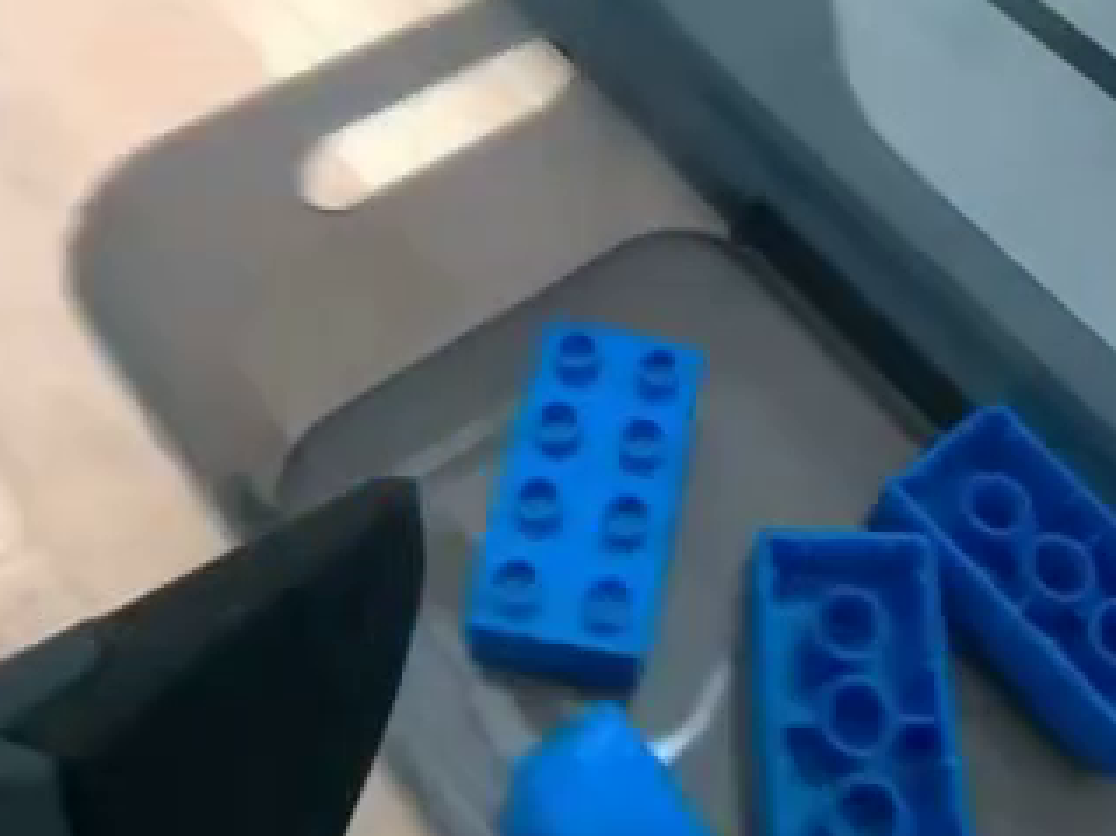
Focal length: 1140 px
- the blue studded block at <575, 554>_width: 3.2 cm
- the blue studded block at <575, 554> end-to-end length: 6.3 cm
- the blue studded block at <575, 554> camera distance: 19.4 cm
